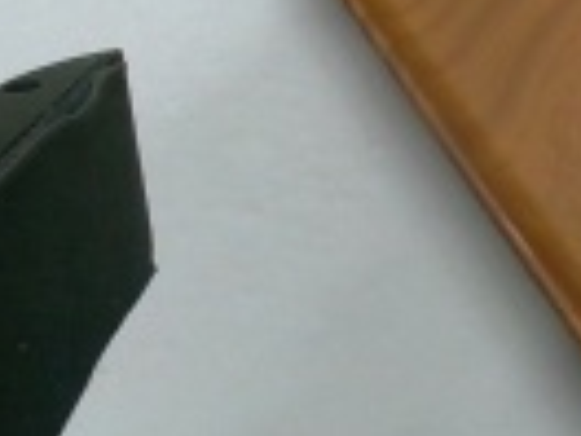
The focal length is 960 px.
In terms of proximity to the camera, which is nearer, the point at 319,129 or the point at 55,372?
the point at 55,372

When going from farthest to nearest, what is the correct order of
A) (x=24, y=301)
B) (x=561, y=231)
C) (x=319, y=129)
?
1. (x=319, y=129)
2. (x=561, y=231)
3. (x=24, y=301)

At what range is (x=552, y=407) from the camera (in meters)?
0.161

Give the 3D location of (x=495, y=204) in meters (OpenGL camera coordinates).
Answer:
(0.035, 0.002, -0.162)

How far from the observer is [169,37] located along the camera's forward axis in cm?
20.9

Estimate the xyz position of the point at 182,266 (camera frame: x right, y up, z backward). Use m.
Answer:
(-0.020, -0.009, -0.190)

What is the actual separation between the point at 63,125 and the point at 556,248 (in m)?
0.102

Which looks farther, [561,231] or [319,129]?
[319,129]

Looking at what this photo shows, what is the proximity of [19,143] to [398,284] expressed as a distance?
0.100 metres

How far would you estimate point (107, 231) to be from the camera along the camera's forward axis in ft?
0.332

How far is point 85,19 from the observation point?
8.53 inches

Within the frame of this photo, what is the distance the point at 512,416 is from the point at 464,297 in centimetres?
2.3

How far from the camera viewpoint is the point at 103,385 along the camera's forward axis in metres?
0.187

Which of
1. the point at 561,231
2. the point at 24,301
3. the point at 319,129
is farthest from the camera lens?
the point at 319,129

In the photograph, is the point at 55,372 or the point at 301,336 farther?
the point at 301,336

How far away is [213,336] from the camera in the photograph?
0.603ft

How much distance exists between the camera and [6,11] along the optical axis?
0.735 feet

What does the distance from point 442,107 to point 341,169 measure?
23 millimetres

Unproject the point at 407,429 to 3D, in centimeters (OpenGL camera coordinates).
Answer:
(2.1, -3.6, -16.8)

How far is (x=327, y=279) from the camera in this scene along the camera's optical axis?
18.1 centimetres

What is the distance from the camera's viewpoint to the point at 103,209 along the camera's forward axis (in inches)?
3.92

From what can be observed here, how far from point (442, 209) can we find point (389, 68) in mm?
28

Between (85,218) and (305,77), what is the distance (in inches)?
4.17
